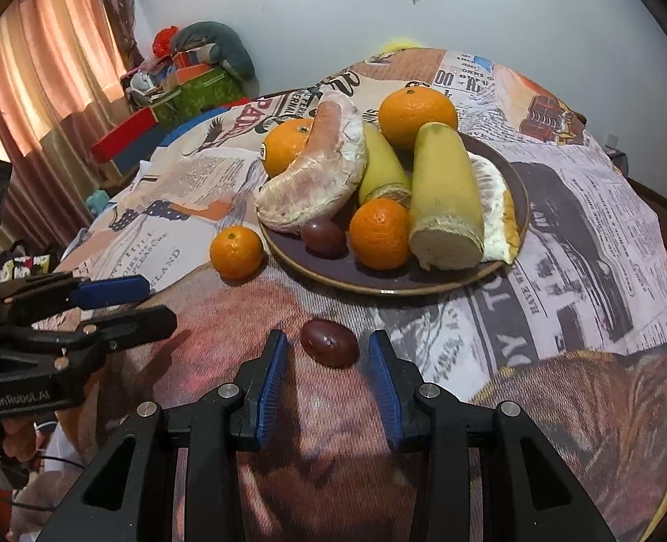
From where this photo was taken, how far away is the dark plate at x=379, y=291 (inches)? 5.1in
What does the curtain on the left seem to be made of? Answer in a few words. Woven fabric
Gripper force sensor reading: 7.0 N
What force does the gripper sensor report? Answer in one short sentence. The gripper force sensor reports 7.0 N.
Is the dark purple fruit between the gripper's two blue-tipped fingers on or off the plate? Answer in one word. Off
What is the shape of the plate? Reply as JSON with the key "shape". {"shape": "round"}
